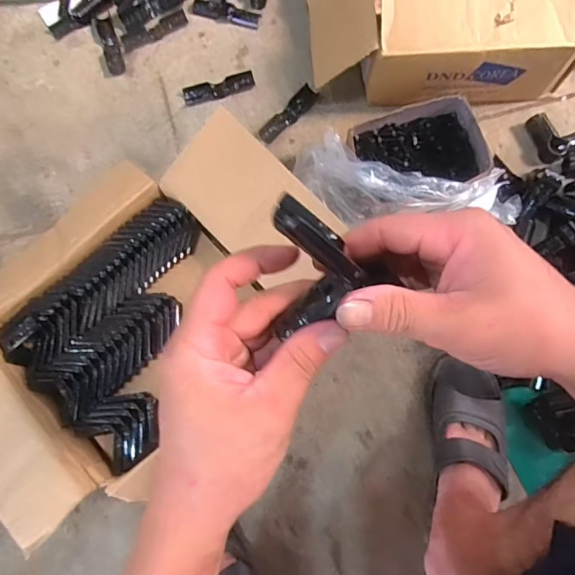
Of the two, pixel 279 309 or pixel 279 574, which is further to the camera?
pixel 279 574

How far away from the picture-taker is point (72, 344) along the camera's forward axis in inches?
23.84

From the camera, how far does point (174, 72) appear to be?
32.99 inches

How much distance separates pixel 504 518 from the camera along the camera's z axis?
0.50 m

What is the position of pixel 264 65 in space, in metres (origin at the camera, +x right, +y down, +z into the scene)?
(-0.043, -0.413, 0.831)

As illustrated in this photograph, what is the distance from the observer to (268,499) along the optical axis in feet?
2.13

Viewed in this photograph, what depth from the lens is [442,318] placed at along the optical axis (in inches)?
8.66

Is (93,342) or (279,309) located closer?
(279,309)

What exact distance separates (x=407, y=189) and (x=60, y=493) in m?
0.59

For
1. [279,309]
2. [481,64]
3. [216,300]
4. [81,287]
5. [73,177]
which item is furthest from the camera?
[73,177]

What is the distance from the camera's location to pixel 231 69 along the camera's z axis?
0.83 m

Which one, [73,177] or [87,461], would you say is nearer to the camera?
[87,461]

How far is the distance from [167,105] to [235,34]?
195mm

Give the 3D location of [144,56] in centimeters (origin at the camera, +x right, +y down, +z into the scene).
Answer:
(-27.4, -44.1, 85.2)

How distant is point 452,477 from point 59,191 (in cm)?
77.3

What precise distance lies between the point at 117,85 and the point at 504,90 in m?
0.69

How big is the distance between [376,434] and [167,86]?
2.338 ft

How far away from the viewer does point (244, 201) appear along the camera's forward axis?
1.968ft

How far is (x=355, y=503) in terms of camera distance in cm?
64.7

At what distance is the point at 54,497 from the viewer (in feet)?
1.78

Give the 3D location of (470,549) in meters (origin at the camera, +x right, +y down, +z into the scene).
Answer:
(0.217, 0.311, 0.530)

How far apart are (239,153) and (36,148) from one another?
457 millimetres

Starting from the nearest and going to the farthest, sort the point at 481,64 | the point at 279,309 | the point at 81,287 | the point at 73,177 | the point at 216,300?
1. the point at 216,300
2. the point at 279,309
3. the point at 81,287
4. the point at 481,64
5. the point at 73,177
